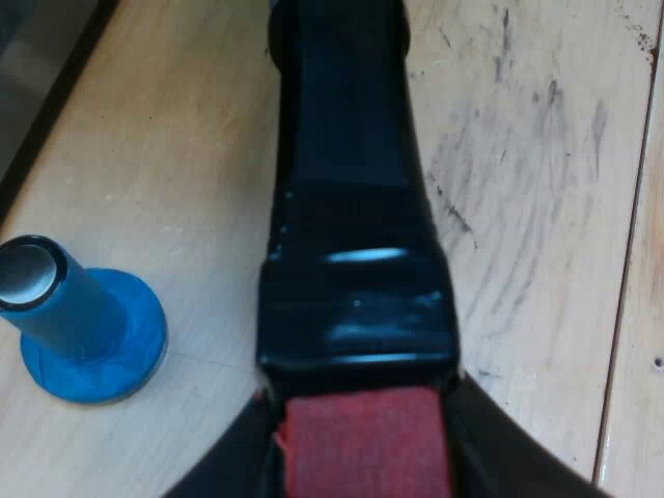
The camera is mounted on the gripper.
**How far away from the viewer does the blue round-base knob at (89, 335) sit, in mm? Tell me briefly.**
Measured from the camera, the blue round-base knob at (89, 335) is 203mm away.

